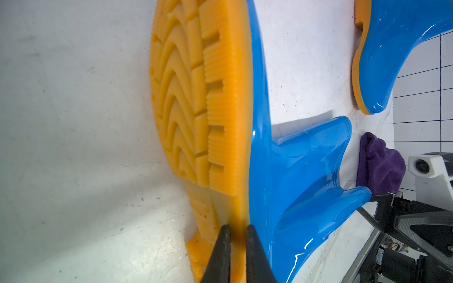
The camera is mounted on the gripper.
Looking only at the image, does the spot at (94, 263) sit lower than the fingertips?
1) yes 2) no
1)
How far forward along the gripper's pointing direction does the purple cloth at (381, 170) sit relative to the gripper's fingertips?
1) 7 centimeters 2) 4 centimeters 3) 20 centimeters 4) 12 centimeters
3)
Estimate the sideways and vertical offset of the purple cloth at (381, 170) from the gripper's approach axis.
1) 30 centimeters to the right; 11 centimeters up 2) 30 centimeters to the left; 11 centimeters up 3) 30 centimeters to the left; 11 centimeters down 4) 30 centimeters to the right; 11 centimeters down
4)
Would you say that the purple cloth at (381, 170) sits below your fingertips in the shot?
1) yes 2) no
2)
